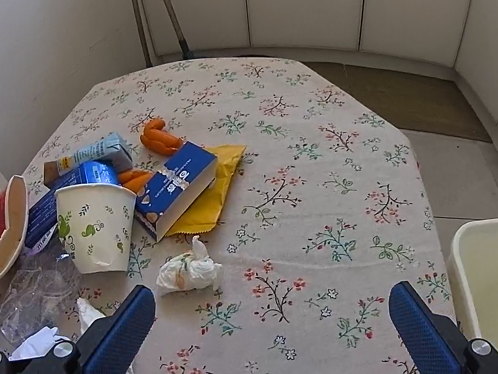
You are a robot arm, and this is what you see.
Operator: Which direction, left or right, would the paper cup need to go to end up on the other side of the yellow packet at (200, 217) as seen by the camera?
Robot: right
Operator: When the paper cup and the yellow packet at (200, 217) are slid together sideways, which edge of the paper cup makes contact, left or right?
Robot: right
